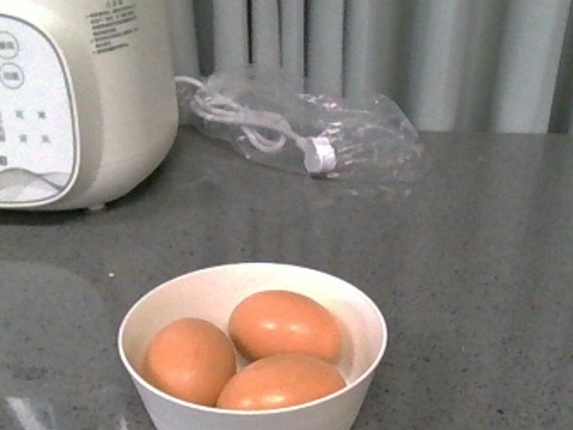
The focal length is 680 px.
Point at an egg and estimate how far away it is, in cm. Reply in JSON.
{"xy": [190, 362], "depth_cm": 29.4}
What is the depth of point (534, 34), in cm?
66.7
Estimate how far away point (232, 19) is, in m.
0.671
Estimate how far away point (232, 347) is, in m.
0.316
